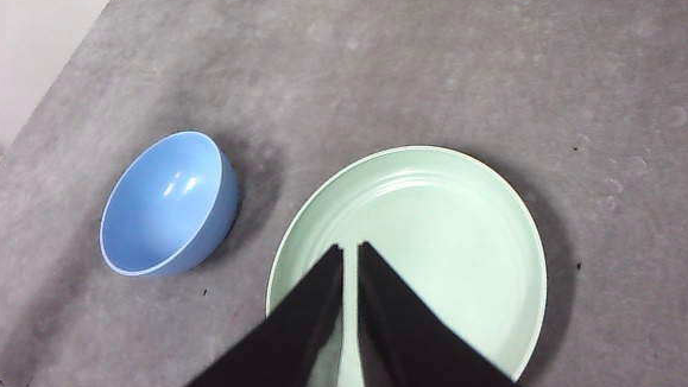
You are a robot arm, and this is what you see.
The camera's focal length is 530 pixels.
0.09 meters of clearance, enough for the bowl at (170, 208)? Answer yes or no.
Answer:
No.
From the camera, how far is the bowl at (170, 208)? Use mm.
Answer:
522 millimeters.
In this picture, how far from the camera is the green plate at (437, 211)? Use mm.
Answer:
390 millimeters.
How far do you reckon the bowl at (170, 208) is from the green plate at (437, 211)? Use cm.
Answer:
27.2 centimeters.
